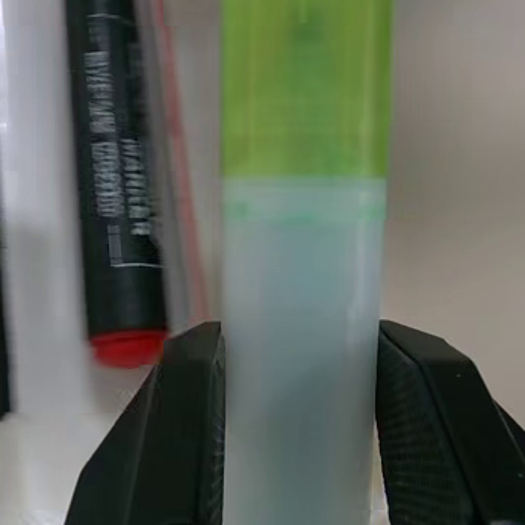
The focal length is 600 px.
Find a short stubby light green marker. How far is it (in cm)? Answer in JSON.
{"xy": [306, 0], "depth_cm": 9.0}
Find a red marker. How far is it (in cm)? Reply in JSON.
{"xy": [120, 253], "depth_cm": 13.2}
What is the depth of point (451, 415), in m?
0.068
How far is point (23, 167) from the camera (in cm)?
15.7
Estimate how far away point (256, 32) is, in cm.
9.2
